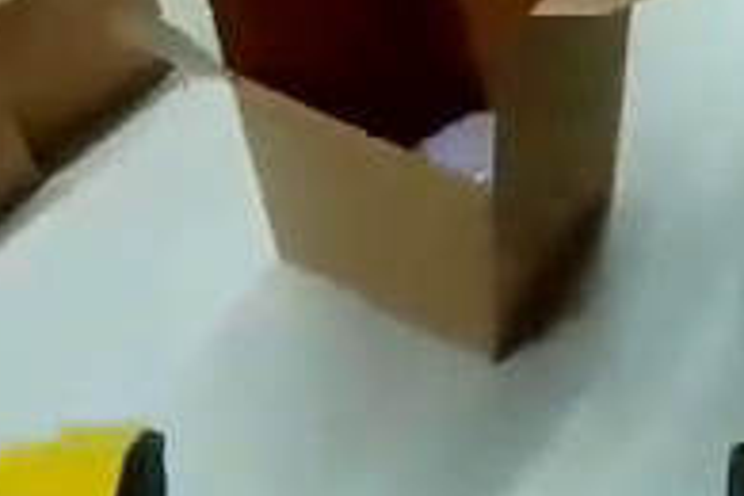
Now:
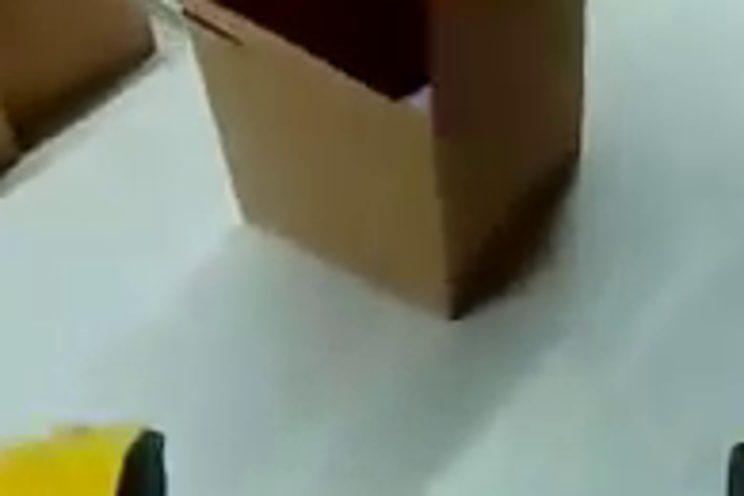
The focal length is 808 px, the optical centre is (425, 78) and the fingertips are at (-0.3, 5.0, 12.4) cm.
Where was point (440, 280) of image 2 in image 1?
[486, 328]
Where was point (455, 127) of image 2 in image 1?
[508, 192]
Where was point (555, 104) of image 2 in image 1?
[593, 156]
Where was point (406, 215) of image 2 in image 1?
[451, 267]
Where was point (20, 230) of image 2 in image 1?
[46, 263]
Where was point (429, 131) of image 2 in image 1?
[486, 197]
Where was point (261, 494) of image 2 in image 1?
out of view
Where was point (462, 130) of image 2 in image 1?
[513, 193]
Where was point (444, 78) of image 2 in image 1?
[500, 144]
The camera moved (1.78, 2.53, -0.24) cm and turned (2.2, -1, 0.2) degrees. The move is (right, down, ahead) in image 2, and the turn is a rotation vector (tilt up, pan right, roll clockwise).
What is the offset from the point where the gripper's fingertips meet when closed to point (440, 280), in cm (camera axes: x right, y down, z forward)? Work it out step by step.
Same point in image 1: (486, 328)
Lens distortion: small
With the camera's turn undone = (486, 328) rotated by (-2.2, 1, -0.2) degrees = (502, 363)
Shift in y = 363 - 280 = 83 px
Pixels from centre = 363 - 78 = 285 px
Depth = (focal length * move down - pixels from centre * move ahead) / shift = (808 * 2.53 - 285 * (-0.24)) / 83 = (2044.24 - (-68.4)) / 83 = 2112.64 / 83 = 25.5 cm
Right of the camera ≈ 0.5 cm
Down from the camera ≈ 6.5 cm
Offset = (right, down, depth) - fingertips = (0.5, 6.5, 25.5) - (-0.3, 5.0, 12.4) = (0.8, 1.5, 13.1) cm
Would the fingertips close on that exact spot? no
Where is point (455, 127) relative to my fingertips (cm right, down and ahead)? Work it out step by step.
Same point in image 1: (508, 192)
Lens distortion: small
With the camera's turn undone = (508, 192) rotated by (-2.2, 1, -0.2) degrees = (523, 224)
Shift in y = 224 - 127 = 97 px
Pixels from centre = 224 - 78 = 146 px
Depth = (focal length * move down - pixels from centre * move ahead) / shift = (808 * 2.53 - 146 * (-0.24)) / 97 = (2044.24 - (-35.04)) / 97 = 2079.28 / 97 = 21.4 cm
Right of the camera = (x - centre x) * depth / focal length = (455 - 425) * 21.4 / 808 = 0.8 cm
Down from the camera = (y - centre y) * depth / focal length = (127 - 78) * 21.4 / 808 = 1.3 cm
Offset = (right, down, depth) - fingertips = (0.8, 1.3, 21.4) - (-0.3, 5.0, 12.4) = (1.1, -3.7, 9.0) cm
Would the fingertips close on that exact spot? no
